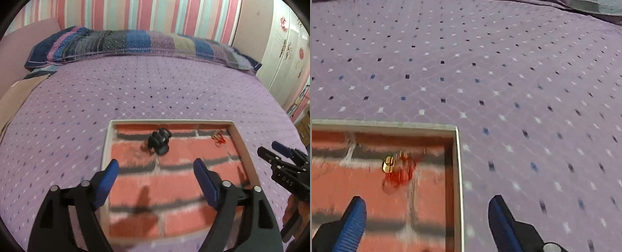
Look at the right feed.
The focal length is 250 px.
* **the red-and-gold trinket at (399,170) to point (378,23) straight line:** 41.3 centimeters
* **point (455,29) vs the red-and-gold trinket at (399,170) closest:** the red-and-gold trinket at (399,170)
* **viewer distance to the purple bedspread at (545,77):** 42.4 centimeters
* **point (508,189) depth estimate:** 25.7 centimeters
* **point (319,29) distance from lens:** 48.5 centimeters
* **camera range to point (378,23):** 51.6 centimeters
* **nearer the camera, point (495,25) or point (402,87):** point (402,87)
